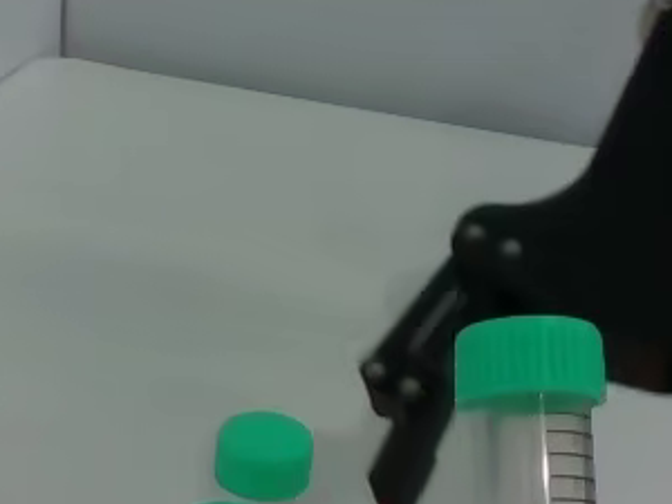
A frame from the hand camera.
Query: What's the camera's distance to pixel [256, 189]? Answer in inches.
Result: 27.4 in
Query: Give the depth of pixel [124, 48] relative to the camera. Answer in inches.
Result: 32.9 in
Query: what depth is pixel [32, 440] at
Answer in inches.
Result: 18.6 in
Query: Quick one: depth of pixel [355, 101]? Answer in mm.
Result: 826 mm
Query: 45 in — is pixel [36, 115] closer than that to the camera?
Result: Yep
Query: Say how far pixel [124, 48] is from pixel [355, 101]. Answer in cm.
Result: 14.5 cm
